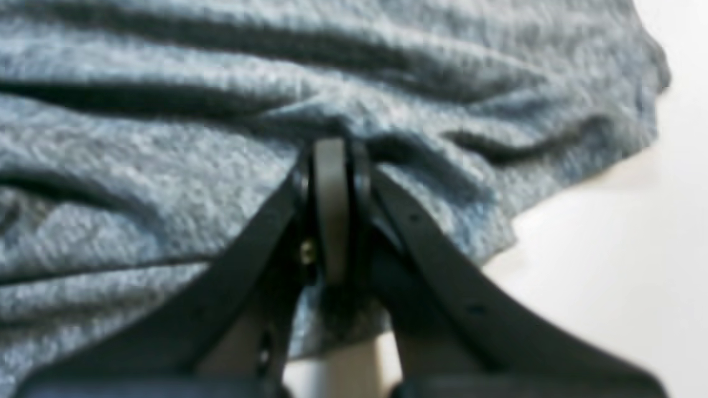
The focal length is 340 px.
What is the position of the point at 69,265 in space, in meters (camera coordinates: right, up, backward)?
(-0.090, -0.021, -0.105)

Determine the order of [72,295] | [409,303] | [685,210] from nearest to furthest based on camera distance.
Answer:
[409,303], [72,295], [685,210]

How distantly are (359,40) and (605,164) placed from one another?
0.357 feet

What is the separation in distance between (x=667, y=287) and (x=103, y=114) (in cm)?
22.7

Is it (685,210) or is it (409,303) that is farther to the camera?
(685,210)

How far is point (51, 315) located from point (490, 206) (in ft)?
0.485

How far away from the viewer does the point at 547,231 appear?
0.136 m

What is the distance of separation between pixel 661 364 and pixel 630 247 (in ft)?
0.145

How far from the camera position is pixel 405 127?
12.2 centimetres

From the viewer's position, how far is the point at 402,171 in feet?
0.411

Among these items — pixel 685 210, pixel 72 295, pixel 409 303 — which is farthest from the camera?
pixel 685 210

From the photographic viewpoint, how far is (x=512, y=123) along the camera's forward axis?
132 millimetres

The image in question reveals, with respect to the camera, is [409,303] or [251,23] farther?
[251,23]

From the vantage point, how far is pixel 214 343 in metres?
0.050

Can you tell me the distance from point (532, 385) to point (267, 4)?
14.7 centimetres

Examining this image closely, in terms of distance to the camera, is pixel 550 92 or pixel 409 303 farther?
pixel 550 92

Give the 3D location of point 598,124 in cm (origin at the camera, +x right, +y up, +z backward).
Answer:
(9.4, 2.9, -13.3)

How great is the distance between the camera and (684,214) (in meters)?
0.146

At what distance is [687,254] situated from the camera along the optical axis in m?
0.143

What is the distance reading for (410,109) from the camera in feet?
0.422

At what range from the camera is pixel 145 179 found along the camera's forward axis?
0.111 metres

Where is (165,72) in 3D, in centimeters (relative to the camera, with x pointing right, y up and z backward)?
(-6.6, 4.4, -11.6)

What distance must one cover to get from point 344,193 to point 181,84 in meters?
0.072
